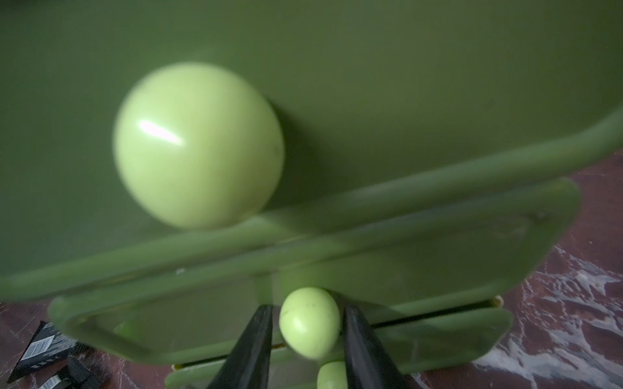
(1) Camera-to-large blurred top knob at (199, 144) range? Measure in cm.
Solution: Depth: 3.7 cm.
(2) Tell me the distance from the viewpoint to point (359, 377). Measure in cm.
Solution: Looks like 7.1 cm.
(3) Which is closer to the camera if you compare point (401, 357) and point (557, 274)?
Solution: Point (401, 357), I think.
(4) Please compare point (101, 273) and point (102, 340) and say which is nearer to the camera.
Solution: Point (101, 273) is the nearer one.
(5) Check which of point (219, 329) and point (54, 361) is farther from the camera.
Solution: Farther: point (54, 361)
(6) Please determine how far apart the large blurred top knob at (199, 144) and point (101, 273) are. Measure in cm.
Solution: Somewhere around 6.1 cm.
